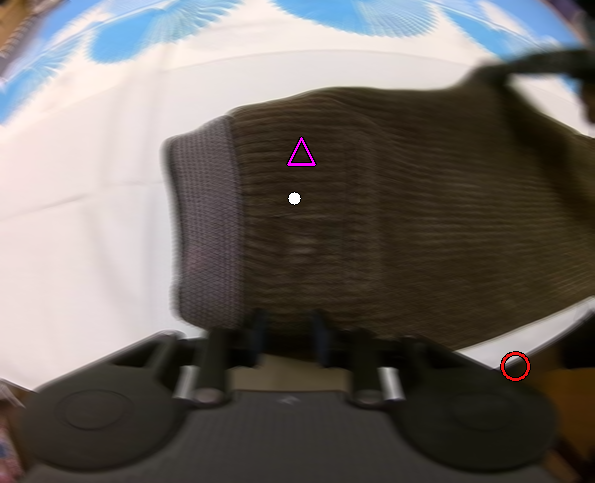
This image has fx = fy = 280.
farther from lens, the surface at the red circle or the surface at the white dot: the surface at the red circle
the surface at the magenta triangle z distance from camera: 6 inches
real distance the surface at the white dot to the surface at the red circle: 11 inches
